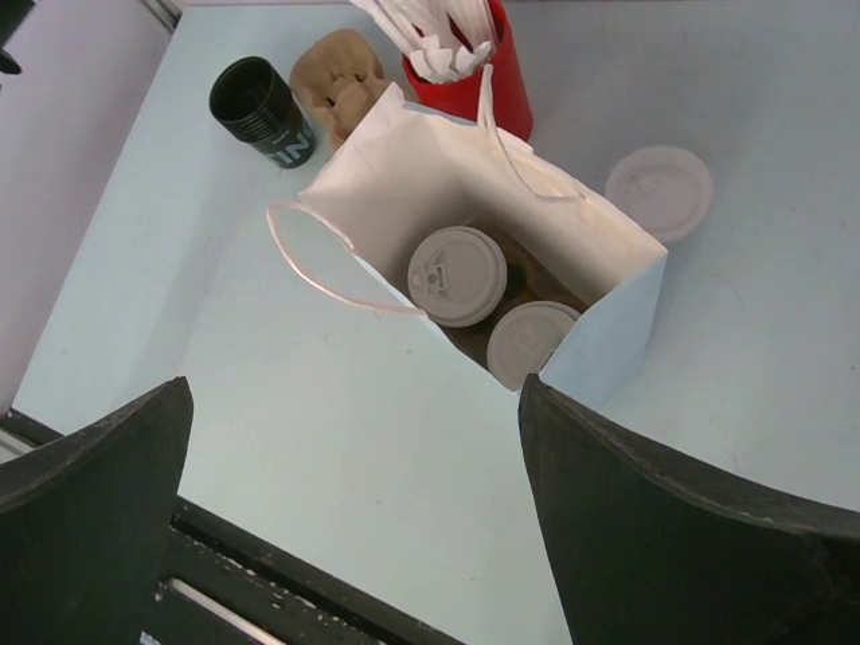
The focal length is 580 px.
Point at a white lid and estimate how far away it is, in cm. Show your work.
Position in the image: (661, 187)
Endpoints: (626, 157), (702, 217)
Size in pixels = √((702 - 626)² + (217 - 157)²) = 97 px
True size ≈ 9.2 cm
Distance from the camera = focal length × true size / size in pixels = 580 × 9.2 / 97 = 55.0 cm
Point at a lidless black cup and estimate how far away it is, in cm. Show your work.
Position in the image: (253, 106)
Endpoints: (223, 72), (308, 157)
Size in pixels = √((308 - 223)² + (157 - 72)²) = 120 px
True size ≈ 14.2 cm
Distance from the camera = focal length × true size / size in pixels = 580 × 14.2 / 120 = 68.6 cm
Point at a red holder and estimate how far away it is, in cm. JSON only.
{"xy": [452, 97], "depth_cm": 55.1}
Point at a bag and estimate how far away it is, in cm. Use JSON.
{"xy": [427, 171], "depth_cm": 48.3}
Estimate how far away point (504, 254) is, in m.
0.56
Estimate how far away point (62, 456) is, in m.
0.09
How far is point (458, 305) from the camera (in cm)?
51.3
